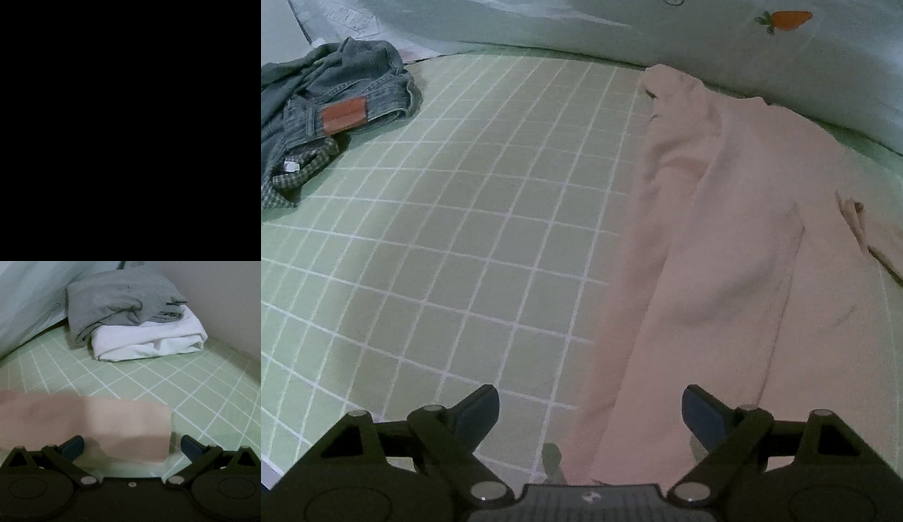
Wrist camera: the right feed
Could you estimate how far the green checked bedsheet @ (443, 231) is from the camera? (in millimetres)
264
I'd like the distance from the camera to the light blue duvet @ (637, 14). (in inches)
14.9
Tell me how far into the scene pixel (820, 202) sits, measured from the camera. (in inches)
11.4
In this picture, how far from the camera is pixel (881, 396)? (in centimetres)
17.9
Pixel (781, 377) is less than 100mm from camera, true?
No
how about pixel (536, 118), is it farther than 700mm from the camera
No
